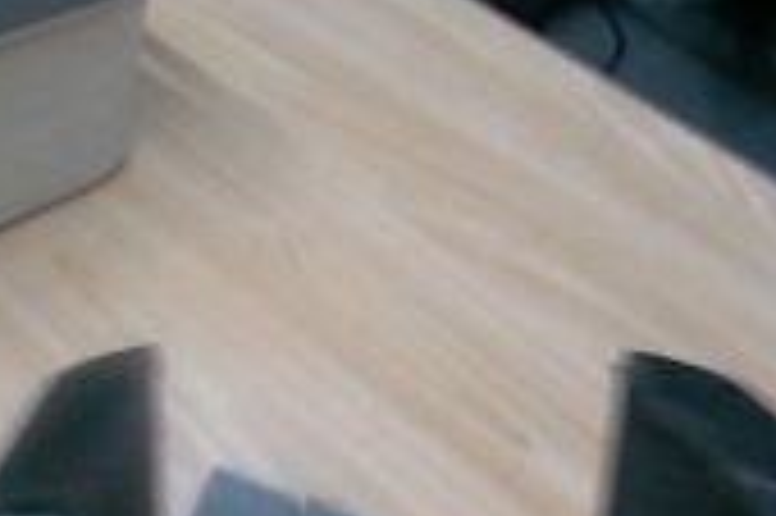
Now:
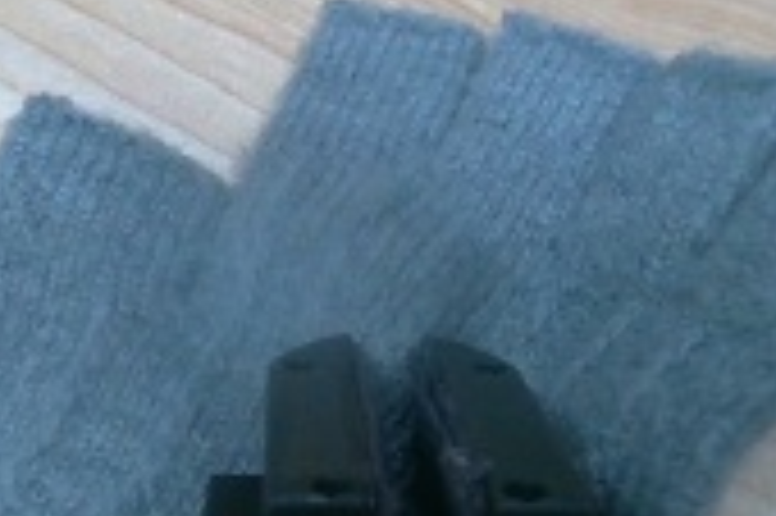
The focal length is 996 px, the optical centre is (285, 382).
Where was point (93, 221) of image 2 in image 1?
out of view
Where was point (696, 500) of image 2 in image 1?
out of view
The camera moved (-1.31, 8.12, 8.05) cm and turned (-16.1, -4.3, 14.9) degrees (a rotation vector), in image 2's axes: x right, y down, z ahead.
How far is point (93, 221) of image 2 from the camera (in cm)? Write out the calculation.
In image 1: out of view, so can't triangulate
Estimated depth ~ 10.2 cm
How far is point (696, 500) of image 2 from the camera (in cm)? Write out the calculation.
In image 1: out of view, so can't triangulate
Estimated depth ~ 9.4 cm
